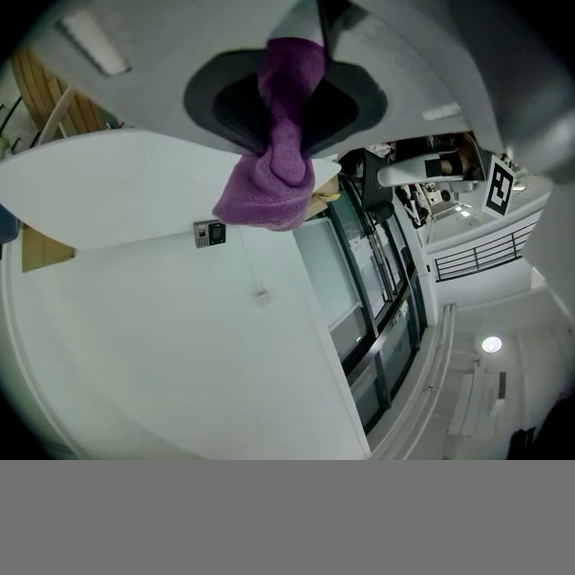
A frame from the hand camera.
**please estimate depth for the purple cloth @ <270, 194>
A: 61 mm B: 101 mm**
B

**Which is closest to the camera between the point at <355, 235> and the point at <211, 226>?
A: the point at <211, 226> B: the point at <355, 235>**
A

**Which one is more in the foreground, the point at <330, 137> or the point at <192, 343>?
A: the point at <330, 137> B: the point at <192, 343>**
A

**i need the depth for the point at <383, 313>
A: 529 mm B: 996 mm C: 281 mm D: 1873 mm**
D

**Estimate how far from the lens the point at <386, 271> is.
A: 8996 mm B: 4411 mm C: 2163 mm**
C

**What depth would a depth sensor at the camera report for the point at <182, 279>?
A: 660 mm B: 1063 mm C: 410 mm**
A

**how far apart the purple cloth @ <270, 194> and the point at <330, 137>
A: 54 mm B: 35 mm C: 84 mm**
A

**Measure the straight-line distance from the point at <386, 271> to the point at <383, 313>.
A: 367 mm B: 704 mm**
B

